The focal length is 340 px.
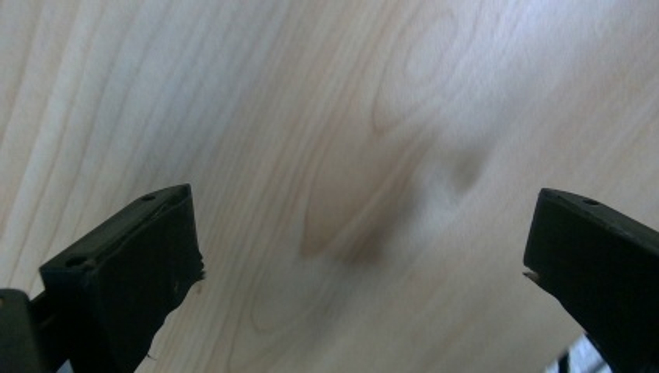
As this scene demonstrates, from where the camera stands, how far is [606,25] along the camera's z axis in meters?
0.11

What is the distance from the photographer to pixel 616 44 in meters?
0.11

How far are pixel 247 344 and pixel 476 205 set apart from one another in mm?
111

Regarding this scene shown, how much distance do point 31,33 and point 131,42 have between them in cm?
3.4

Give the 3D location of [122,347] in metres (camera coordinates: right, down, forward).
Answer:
(-0.038, 0.029, 0.061)

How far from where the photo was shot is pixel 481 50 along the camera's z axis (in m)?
0.11

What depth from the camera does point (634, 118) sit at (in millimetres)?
116

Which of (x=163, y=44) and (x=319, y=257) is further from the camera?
(x=319, y=257)

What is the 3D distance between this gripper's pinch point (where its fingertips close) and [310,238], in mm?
28

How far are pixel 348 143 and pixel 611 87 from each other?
3.57 inches

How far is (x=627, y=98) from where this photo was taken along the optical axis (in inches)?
4.49

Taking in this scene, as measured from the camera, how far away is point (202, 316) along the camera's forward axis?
0.14 meters

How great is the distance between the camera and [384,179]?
4.89 inches

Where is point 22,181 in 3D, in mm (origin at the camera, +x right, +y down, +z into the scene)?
(-118, -2, 128)

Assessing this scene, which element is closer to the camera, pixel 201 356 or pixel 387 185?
pixel 387 185

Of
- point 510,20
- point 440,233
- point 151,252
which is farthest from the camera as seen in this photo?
point 440,233

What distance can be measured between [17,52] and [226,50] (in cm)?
7.2

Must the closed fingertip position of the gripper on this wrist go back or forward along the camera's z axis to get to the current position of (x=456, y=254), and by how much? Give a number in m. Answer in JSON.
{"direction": "forward", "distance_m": 0.018}

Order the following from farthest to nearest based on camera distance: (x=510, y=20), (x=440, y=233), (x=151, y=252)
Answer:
(x=440, y=233) → (x=510, y=20) → (x=151, y=252)

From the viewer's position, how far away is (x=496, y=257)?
5.18 inches

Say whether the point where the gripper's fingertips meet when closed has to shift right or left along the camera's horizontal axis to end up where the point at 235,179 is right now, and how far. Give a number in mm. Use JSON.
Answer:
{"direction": "left", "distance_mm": 45}

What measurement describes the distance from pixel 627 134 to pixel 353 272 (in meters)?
0.11

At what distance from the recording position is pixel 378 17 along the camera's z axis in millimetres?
109

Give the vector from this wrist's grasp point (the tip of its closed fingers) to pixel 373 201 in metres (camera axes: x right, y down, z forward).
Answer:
(0.007, -0.002, 0.013)

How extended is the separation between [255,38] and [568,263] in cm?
11.0

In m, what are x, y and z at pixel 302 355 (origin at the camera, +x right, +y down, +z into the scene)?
(-0.012, 0.074, 0.147)

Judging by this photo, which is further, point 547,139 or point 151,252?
point 547,139
